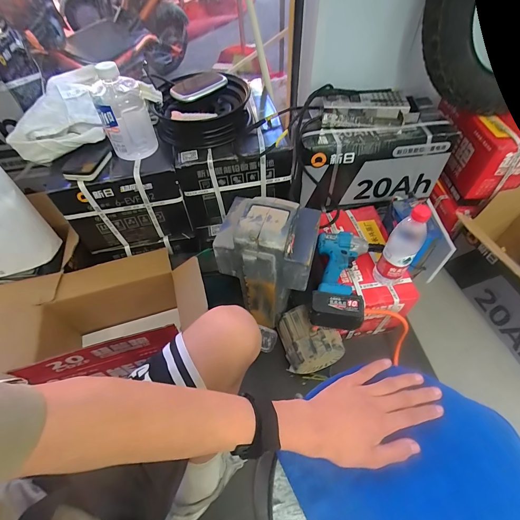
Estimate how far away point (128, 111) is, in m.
0.60
